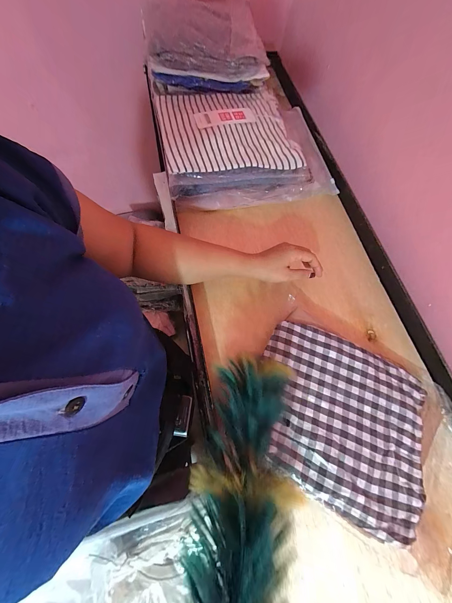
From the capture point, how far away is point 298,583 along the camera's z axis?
36.8cm

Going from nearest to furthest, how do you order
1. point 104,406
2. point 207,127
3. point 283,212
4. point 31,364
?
point 31,364
point 104,406
point 207,127
point 283,212

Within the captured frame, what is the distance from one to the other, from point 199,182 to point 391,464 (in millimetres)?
558

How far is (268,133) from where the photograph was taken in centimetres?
49.8

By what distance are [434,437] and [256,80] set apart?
0.78m

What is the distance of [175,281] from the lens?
39.7cm

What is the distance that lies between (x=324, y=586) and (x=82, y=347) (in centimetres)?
44.6

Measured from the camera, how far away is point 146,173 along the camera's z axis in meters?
0.94

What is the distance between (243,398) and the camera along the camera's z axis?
31.6 centimetres

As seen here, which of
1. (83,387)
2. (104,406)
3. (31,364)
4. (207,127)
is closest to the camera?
(31,364)

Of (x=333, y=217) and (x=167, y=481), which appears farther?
(x=167, y=481)

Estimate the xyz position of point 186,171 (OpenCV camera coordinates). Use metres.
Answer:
(-0.077, -0.258, 0.444)

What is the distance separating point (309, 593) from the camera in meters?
0.36

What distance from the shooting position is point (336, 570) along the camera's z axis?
0.37m

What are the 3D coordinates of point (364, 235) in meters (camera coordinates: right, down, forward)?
(0.298, -0.149, 0.533)

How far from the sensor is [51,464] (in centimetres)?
18.8

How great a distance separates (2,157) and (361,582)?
2.062 ft

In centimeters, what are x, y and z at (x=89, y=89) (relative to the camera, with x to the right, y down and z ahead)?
(-44.4, -69.7, 69.5)

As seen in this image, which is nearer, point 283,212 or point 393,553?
point 393,553

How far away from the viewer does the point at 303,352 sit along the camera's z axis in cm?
42.1

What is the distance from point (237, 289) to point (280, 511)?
31.3 centimetres

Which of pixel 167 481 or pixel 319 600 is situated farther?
pixel 167 481

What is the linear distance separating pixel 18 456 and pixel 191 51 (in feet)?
2.24
